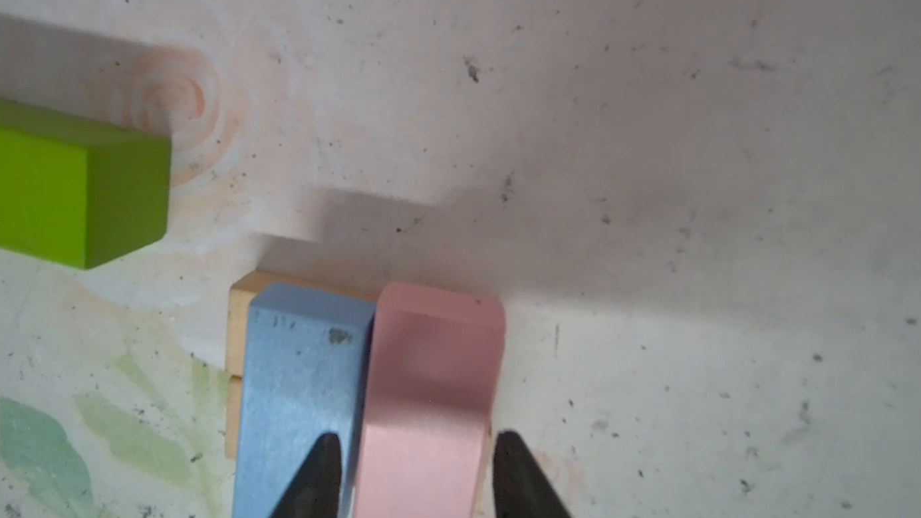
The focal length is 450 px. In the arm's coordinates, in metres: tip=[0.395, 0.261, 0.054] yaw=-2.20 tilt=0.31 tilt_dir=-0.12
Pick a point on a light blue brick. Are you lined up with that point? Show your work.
Light blue brick: pixel (307, 327)
Spot straight below the gripper: (418, 425)
Offset right in the image ≈ -0.025 m
Offset up in the image ≈ 0.021 m
Image right, in the arm's axes = (cos(yaw), sin(yaw)) = (cos(-2.20), sin(-2.20)) = (-0.589, -0.808)
Image up, in the arm's axes = (-sin(yaw), cos(yaw)) = (0.808, -0.589)
Move = offset right · image right + offset up · image up = -0.025 · (-0.589, -0.808) + 0.021 · (0.808, -0.589) = (0.032, 0.008) m
New position = tip + move = (0.395, 0.261) + (0.032, 0.008) = (0.427, 0.269) m
Distance to move = √(0.032² + 0.008²) = 0.033 m
Lined up (within 0.02 m)? 0.033 ≥ 0.02, so no
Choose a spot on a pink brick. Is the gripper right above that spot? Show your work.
Pink brick: pixel (436, 330)
Spot straight below the gripper: (418, 425)
Offset right in the image ≈ 0.004 m
Offset up in the image ≈ 0.022 m
Image right, in the arm's axes = (cos(yaw), sin(yaw)) = (cos(-2.20), sin(-2.20)) = (-0.589, -0.808)
Image up, in the arm's axes = (-sin(yaw), cos(yaw)) = (0.808, -0.589)
Move = offset right · image right + offset up · image up = 0.004 · (-0.589, -0.808) + 0.022 · (0.808, -0.589) = (0.015, -0.016) m
New position = tip + move = (0.395, 0.261) + (0.015, -0.016) = (0.410, 0.245) m
Distance to move = √(0.015² + (-0.016)²) = 0.022 m
Lined up (within 0.02 m)? 0.022 ≥ 0.02, so no
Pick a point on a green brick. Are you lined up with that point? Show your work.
Green brick: pixel (24, 177)
Spot straight below the gripper: (418, 425)
Offset right in the image ≈ -0.093 m
Offset up in the image ≈ 0.052 m
Image right, in the arm's axes = (cos(yaw), sin(yaw)) = (cos(-2.20), sin(-2.20)) = (-0.589, -0.808)
Image up, in the arm's axes = (-sin(yaw), cos(yaw)) = (0.808, -0.589)
Move = offset right · image right + offset up · image up = -0.093 · (-0.589, -0.808) + 0.052 · (0.808, -0.589) = (0.097, 0.045) m
New position = tip + move = (0.395, 0.261) + (0.097, 0.045) = (0.492, 0.306) m
Distance to move = √(0.097² + 0.045²) = 0.107 m
Lined up (within 0.02 m)? 0.107 ≥ 0.02, so no
